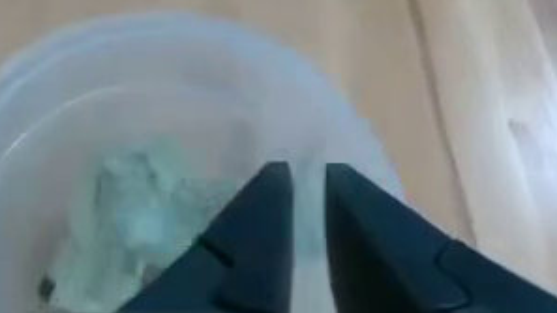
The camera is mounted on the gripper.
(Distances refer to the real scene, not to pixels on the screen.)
Question: Give me the direct distance from the spot at pixel x=239, y=66 to the spot at pixel x=280, y=102. Reply in plain English.
Answer: Estimated: 1.5 centimetres.

Question: Give me the direct distance from the spot at pixel x=274, y=75 to the spot at pixel x=224, y=89. Reply in plain English.
Answer: Estimated: 1.6 centimetres.

Question: Give me the direct distance from the spot at pixel x=428, y=186 to the spot at pixel x=235, y=257. Reply in plain English.
Answer: Estimated: 20.9 centimetres.

Question: I want to know how far the spot at pixel x=239, y=66 is from the camera. Reply in plain English.
Answer: Its depth is about 16.4 centimetres.

Question: I'm trying to figure out if the spot at pixel x=274, y=75 or the spot at pixel x=428, y=186 is closer to the camera. Which? Reply in plain English.
Answer: The spot at pixel x=274, y=75 is nearer.

Question: If you measured from the camera, would the spot at pixel x=235, y=257 or the spot at pixel x=280, y=102 be closer? Reply in plain English.
Answer: The nearer one is the spot at pixel x=235, y=257.

